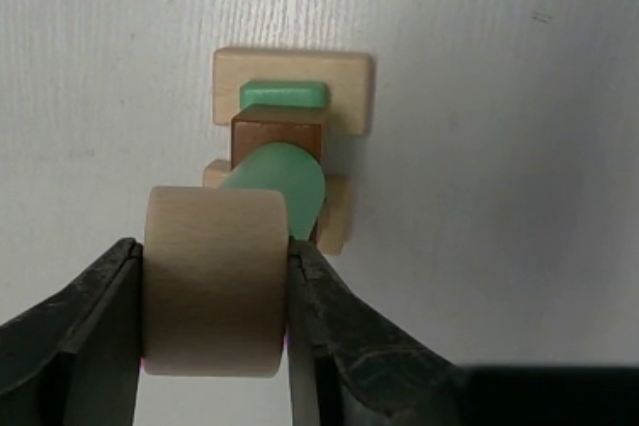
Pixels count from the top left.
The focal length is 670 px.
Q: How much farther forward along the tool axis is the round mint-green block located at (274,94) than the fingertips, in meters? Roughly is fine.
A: 0.10 m
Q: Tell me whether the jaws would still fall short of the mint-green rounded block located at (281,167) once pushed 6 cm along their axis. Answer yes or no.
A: no
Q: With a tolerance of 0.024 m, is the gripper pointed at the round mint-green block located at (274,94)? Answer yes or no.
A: no
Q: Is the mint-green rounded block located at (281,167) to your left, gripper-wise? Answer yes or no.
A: no
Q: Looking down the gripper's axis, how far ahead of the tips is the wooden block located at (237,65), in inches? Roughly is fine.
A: 5 in
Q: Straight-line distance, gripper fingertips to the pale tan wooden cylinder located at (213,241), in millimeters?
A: 16 mm
